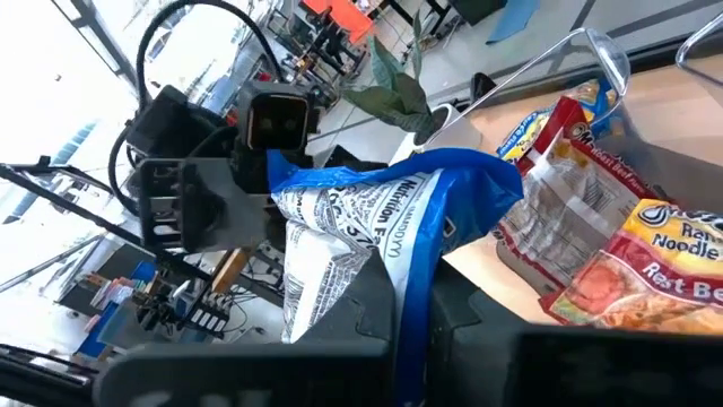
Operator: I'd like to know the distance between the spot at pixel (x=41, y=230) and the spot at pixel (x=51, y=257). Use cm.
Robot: The distance is about 28.0cm.
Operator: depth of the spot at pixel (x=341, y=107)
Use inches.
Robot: The depth is 205.6in.
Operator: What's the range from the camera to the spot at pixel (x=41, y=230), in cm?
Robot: 353.1cm, roughly.
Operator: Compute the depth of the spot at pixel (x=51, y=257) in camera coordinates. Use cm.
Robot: I'd say 353.9cm.
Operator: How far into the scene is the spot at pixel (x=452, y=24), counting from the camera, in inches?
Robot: It's about 142.5in away.
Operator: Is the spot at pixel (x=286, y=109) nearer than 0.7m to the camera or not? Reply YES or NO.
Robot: YES
